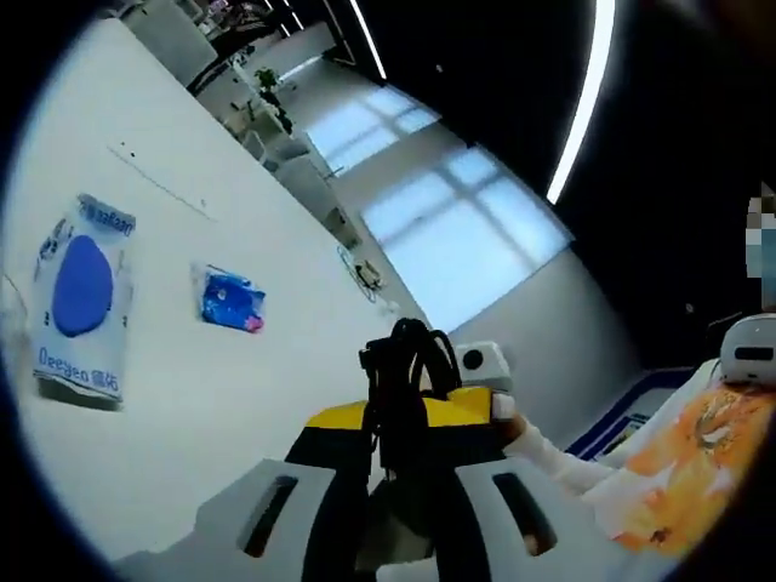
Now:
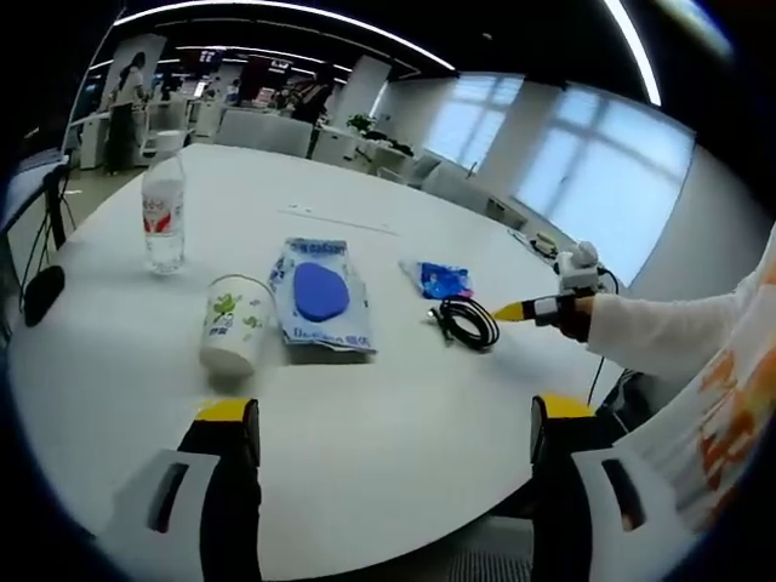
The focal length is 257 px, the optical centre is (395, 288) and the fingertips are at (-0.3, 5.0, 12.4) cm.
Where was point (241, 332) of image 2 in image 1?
out of view
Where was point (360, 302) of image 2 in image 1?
[119, 317]
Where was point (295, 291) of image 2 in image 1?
[58, 278]
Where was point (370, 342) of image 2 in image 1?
[119, 384]
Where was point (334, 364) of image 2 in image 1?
[81, 406]
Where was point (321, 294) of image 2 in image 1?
[83, 291]
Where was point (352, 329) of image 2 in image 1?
[102, 358]
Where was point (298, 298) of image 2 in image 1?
[58, 292]
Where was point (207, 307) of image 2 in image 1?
out of view
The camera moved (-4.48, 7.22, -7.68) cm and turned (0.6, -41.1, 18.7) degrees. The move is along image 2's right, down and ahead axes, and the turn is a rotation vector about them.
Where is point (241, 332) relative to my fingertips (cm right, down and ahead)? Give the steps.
Match in image 1: out of view, so can't triangulate
Estimated depth ≈ 18.1 cm
Right of the camera ≈ -12.5 cm
Down from the camera ≈ 3.5 cm
From the fingertips = (right, down, depth) − fingertips = (-12.5, 3.5, 18.1) − (-0.3, 5.0, 12.4) = (-12.2, -1.5, 5.7) cm
If I closed now, would that point be between the fingertips? no
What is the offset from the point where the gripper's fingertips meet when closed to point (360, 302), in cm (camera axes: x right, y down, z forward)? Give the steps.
Match in image 1: (119, 317)
Lens distortion: too large to triangulate
Estimated depth ≈ 34.3 cm
Right of the camera = (x − centre x) × depth / focal length = (360 − 395) × 34.3 / 257 = -4.7 cm
Down from the camera = (y − centre y) × depth / focal length = (302 − 288) × 34.3 / 257 = 1.9 cm
From the fingertips = (right, down, depth) − fingertips = (-4.7, 1.9, 34.3) − (-0.3, 5.0, 12.4) = (-4.4, -3.1, 21.9) cm
If I closed now, would that point be between the fingertips? no
